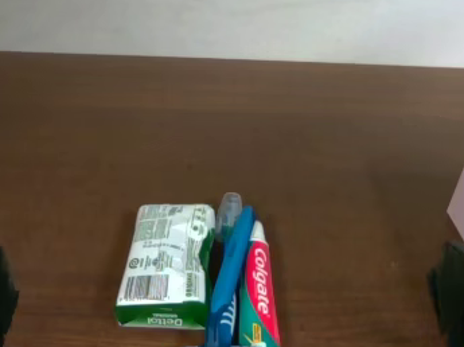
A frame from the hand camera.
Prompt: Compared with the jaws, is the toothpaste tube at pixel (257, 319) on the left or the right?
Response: Right.

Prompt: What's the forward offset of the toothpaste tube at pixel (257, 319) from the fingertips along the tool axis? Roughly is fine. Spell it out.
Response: Ten centimetres.

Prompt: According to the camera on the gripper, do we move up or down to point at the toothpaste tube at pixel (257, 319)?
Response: Down.

